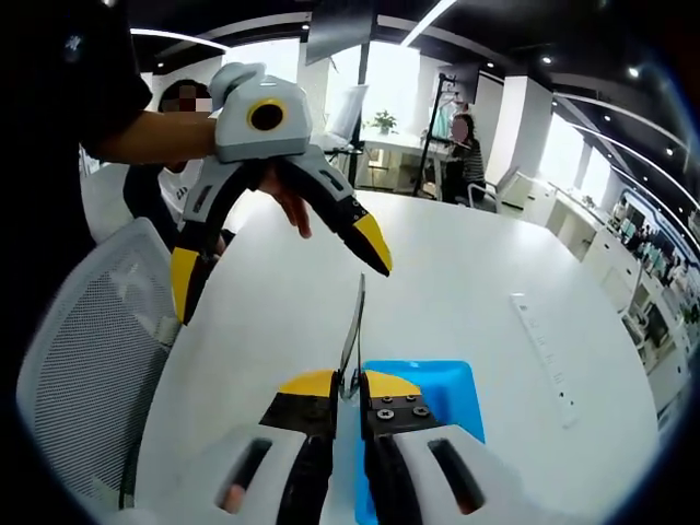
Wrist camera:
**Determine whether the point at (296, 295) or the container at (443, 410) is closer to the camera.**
The container at (443, 410) sits closer.

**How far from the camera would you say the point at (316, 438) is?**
I'd say 2.2 inches.

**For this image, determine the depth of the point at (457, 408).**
Looks like 8.1 inches.

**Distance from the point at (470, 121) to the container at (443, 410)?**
Roughly 84.0 inches.

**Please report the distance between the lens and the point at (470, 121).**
The point at (470, 121) sits about 59.8 inches away.

